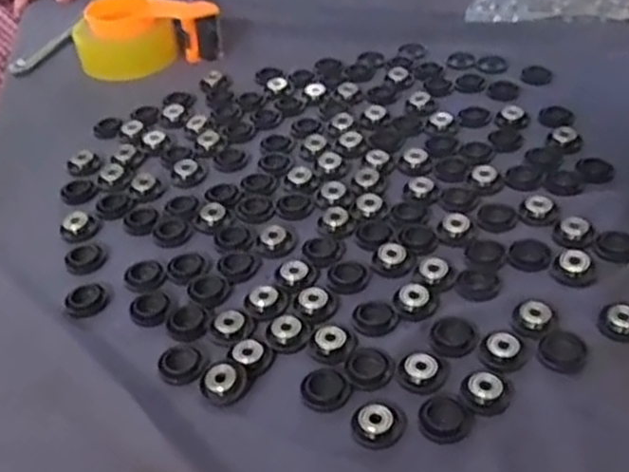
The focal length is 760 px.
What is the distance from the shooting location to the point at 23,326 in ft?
1.822

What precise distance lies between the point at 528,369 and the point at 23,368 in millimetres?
351

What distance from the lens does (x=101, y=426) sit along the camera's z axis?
0.492 metres

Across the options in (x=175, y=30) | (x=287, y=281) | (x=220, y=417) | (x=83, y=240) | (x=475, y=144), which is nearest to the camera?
(x=220, y=417)

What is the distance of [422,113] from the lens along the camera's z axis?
2.563 feet

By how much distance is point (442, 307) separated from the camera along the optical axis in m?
0.562

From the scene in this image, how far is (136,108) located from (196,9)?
0.142 metres

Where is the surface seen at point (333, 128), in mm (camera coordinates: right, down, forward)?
(19, -106, 749)

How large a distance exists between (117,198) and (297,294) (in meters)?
0.216

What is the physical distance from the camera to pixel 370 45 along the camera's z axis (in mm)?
925

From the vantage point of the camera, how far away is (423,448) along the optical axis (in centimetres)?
47.2

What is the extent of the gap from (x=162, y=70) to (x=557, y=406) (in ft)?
1.996

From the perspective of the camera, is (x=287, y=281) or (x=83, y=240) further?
(x=83, y=240)

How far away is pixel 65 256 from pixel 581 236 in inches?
16.64

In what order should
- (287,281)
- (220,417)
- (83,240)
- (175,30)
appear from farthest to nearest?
1. (175,30)
2. (83,240)
3. (287,281)
4. (220,417)

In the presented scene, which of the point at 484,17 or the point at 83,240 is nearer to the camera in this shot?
the point at 83,240

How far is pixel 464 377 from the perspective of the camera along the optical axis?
1.673 ft

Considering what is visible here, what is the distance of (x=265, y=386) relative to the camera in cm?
51.8

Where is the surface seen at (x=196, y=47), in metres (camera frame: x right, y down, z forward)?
(-0.137, -0.219, 0.885)

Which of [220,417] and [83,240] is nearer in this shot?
[220,417]

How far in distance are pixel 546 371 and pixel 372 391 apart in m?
0.119

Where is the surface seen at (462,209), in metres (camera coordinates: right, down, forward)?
(0.125, -0.022, 0.641)

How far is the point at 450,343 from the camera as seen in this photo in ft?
1.759
